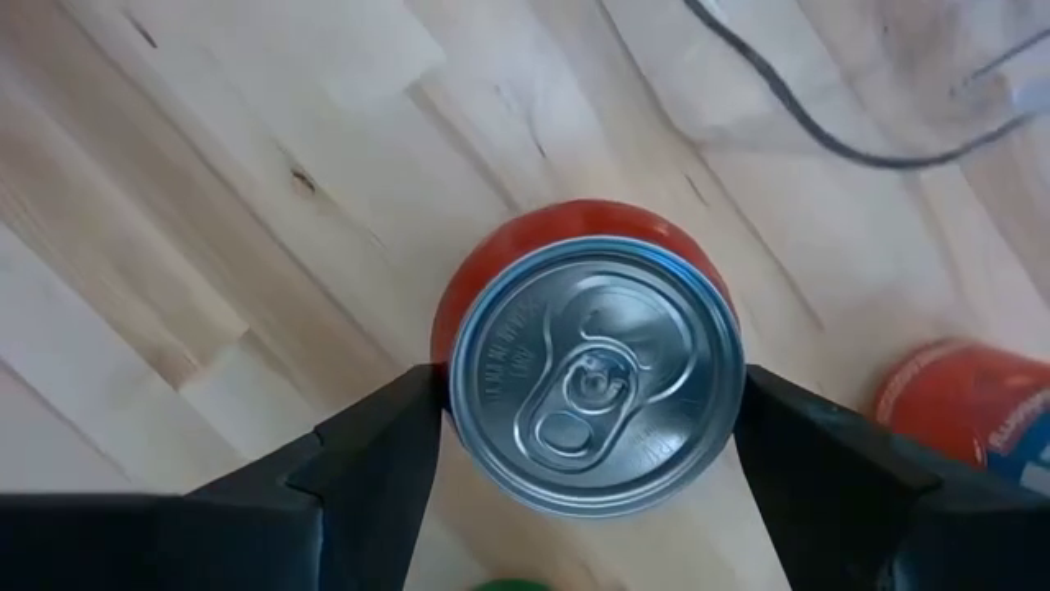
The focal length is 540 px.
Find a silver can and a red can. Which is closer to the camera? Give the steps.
Silver can: pixel (596, 370), depth ≈ 9.5 cm
Red can: pixel (963, 394), depth ≈ 18.9 cm
Compare the depths: 9.5 < 18.9
Closer: silver can
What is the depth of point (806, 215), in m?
0.209
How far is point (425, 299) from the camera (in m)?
0.213
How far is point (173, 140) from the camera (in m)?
0.198
